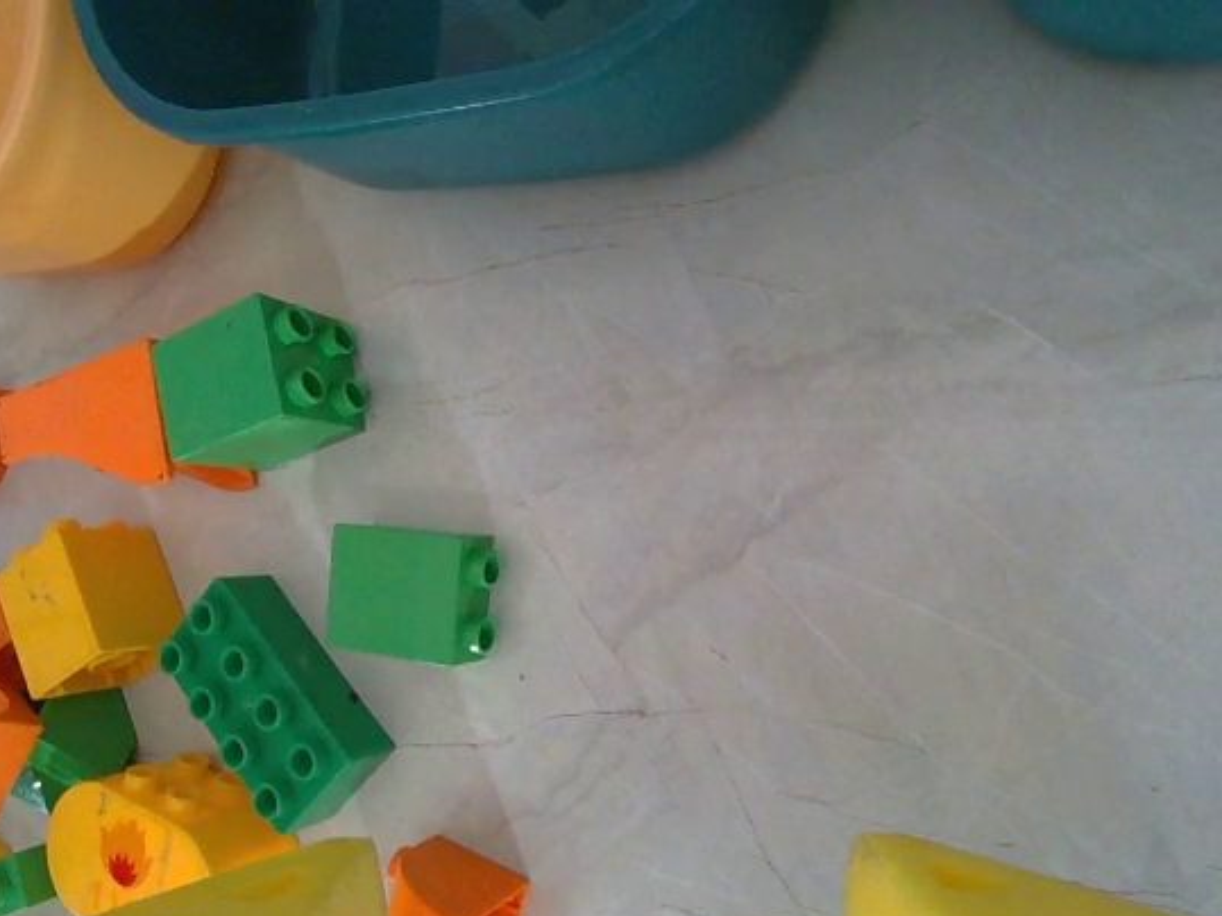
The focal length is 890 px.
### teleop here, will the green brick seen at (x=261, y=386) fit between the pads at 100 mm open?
Yes.

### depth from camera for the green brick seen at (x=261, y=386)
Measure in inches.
8.3 in.

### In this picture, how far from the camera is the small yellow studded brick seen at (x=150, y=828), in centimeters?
22.8 cm.

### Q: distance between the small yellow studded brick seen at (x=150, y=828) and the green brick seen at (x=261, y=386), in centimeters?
11.7 cm.

